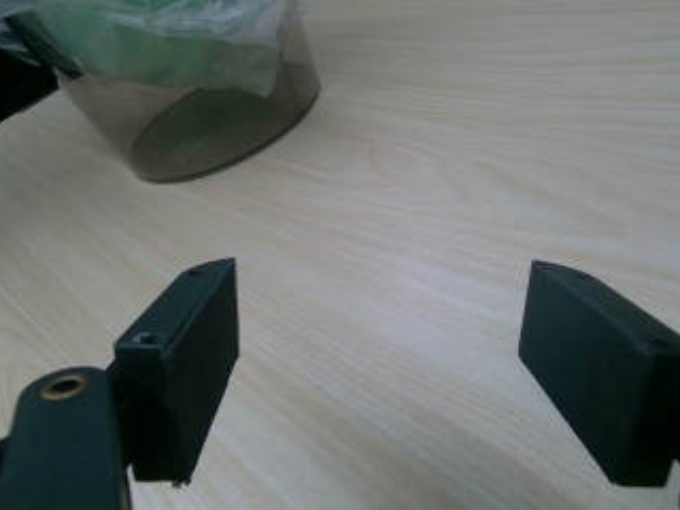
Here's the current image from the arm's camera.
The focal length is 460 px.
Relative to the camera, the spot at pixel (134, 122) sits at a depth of 9.7 inches.
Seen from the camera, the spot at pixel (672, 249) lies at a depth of 5.7 inches.
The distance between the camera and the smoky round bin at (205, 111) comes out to 9.7 inches.
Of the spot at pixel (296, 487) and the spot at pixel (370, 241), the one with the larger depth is the spot at pixel (370, 241).
